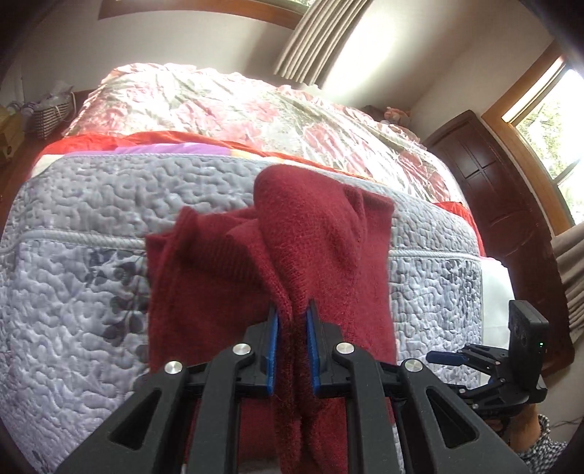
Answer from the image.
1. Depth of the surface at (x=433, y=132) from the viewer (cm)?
134.1 centimetres
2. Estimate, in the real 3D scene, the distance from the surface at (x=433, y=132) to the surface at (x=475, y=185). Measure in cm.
59.9 centimetres
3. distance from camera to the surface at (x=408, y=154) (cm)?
103.2 centimetres
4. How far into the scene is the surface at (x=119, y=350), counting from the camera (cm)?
16.4 centimetres
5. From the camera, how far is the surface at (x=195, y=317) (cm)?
18.2 centimetres
